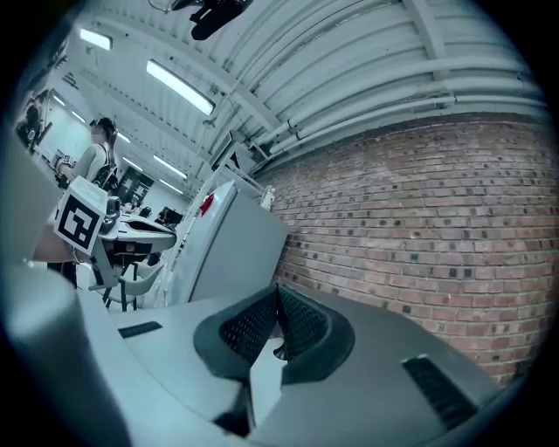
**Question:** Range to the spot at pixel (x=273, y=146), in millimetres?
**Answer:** 1547

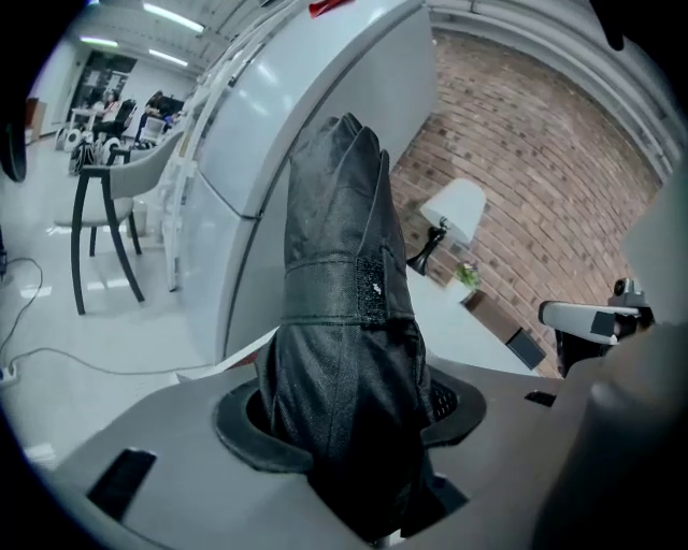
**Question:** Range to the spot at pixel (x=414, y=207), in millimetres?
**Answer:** 676

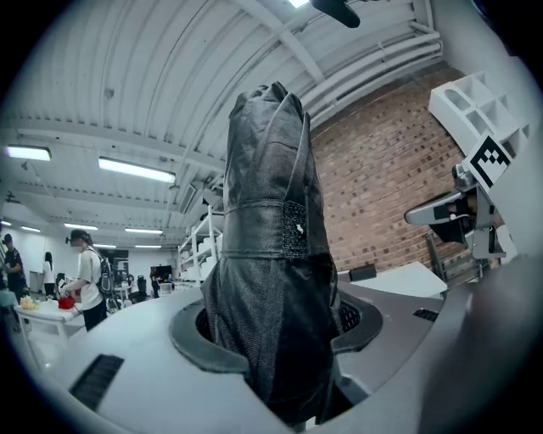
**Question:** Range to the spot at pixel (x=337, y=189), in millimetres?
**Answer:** 1212

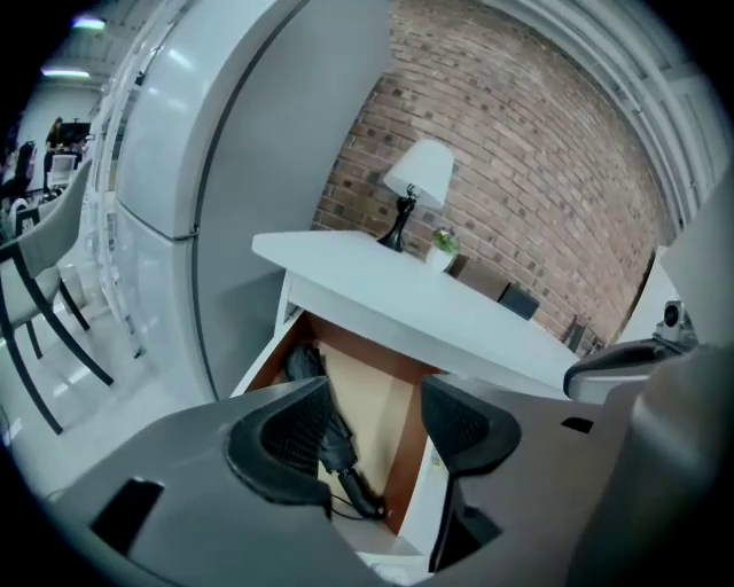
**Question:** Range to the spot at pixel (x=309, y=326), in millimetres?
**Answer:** 342

